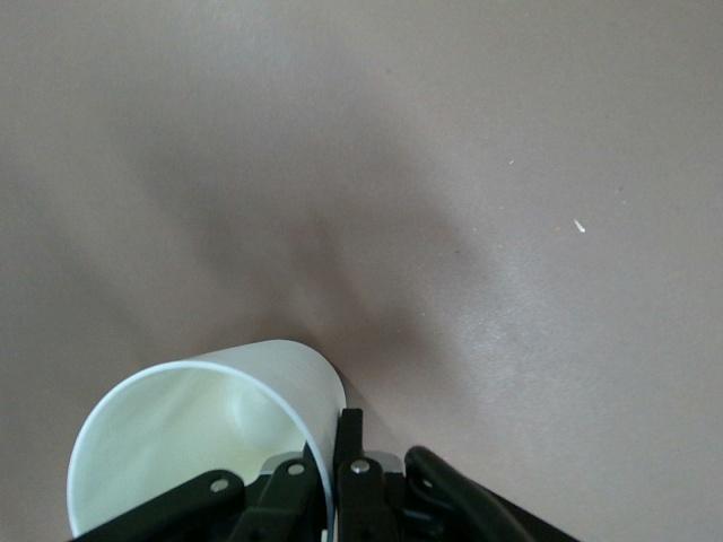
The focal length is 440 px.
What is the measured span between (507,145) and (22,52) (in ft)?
0.714

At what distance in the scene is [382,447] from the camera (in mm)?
191

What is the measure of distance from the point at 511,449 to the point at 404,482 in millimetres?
90

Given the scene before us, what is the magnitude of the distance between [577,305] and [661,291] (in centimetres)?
3.4

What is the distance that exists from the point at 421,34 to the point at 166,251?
144 mm

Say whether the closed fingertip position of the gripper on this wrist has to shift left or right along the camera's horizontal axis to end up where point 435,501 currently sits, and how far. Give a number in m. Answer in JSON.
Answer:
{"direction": "right", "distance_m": 0.028}

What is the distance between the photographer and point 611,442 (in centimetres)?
18.4

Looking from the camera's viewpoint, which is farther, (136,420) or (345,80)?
(345,80)

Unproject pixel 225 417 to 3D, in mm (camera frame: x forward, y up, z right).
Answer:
(193, -64, -62)

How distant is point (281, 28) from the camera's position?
0.607 ft

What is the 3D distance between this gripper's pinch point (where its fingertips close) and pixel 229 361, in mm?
56

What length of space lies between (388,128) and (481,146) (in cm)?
4.0

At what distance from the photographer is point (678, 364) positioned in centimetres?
18.0

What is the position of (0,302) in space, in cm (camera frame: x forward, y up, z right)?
(20.1, -1.4, -16.8)

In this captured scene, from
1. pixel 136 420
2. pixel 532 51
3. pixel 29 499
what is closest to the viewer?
pixel 136 420

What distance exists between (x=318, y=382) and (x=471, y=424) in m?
0.074

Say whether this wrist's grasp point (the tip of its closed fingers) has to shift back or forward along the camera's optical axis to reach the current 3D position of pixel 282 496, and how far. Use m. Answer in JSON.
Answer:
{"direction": "back", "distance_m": 0.061}

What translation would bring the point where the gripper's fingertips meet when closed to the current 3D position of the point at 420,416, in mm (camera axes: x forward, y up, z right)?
(25, -2, 35)

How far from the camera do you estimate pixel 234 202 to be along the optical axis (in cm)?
19.0

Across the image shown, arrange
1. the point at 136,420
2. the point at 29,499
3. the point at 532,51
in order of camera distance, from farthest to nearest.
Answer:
the point at 29,499, the point at 532,51, the point at 136,420

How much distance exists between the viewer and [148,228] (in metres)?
0.194

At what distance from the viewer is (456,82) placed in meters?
0.181

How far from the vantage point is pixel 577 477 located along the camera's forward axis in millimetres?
185

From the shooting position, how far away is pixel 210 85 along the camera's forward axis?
18.8 cm

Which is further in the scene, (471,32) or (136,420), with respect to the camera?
(471,32)

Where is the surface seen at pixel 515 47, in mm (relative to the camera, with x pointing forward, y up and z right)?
(179, 93, 62)
